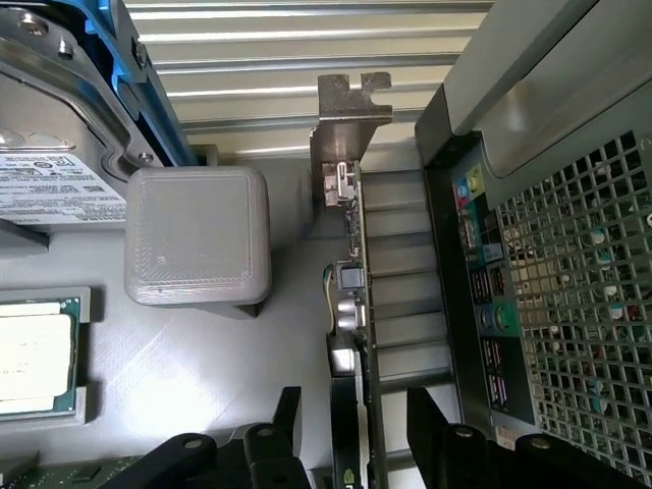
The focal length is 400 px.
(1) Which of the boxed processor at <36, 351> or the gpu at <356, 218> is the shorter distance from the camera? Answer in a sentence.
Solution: Of the two, the boxed processor at <36, 351> and the gpu at <356, 218>, the one nearest the camera is the gpu.
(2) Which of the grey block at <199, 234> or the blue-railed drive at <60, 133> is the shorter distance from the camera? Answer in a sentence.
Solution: Of the two, the grey block at <199, 234> and the blue-railed drive at <60, 133>, the one nearest the camera is the grey block.
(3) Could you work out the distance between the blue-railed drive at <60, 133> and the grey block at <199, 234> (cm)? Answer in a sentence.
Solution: From the blue-railed drive at <60, 133> to the grey block at <199, 234> it is 6.5 cm.
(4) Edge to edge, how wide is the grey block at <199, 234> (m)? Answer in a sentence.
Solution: The grey block at <199, 234> measures 0.028 m across.
